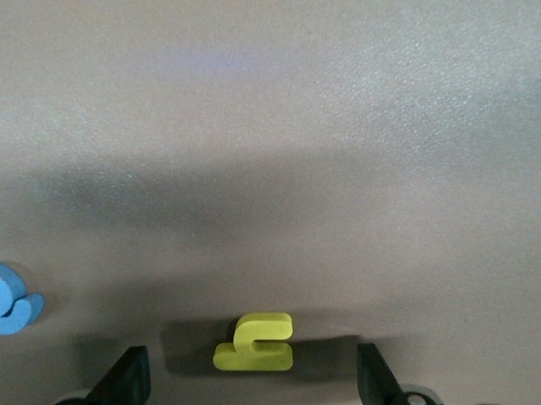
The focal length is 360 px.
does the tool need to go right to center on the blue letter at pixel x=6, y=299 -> No
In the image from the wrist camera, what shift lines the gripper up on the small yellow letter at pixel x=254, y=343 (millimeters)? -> 1 millimeter right, 10 millimeters up
